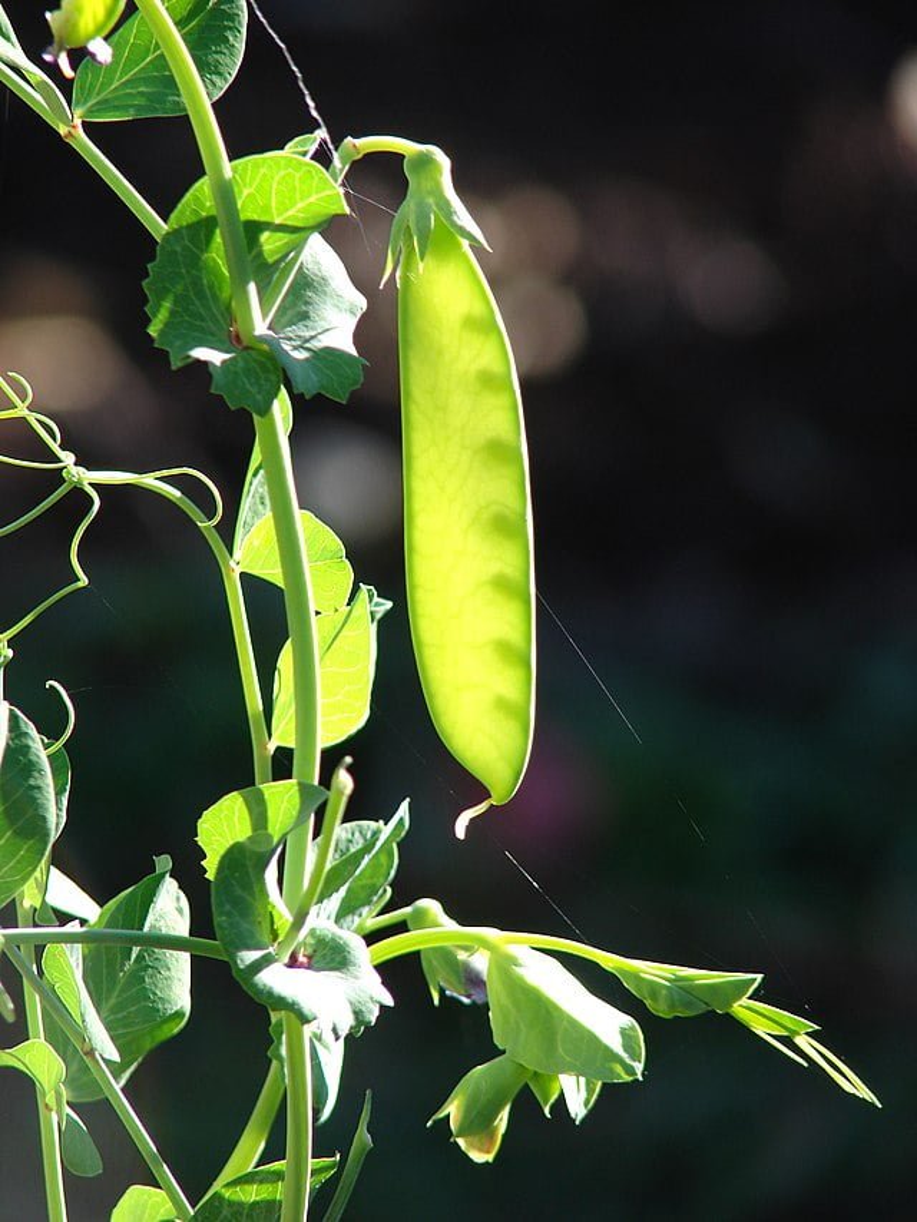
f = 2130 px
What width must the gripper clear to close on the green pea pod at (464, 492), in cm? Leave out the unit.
1.6
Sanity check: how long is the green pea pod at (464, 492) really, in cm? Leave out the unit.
8.5
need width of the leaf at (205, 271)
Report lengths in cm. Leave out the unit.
2.3
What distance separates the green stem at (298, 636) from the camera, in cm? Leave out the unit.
23.7
